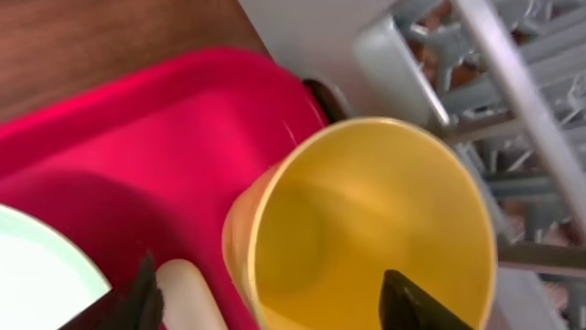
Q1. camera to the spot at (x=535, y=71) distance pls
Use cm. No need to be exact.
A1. Roughly 23 cm

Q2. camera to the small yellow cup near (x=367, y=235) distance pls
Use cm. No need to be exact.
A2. Roughly 16 cm

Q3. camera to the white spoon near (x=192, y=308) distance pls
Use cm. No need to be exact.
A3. Roughly 16 cm

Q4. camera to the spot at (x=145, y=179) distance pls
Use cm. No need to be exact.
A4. Roughly 17 cm

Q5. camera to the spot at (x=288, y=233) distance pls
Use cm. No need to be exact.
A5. Roughly 17 cm

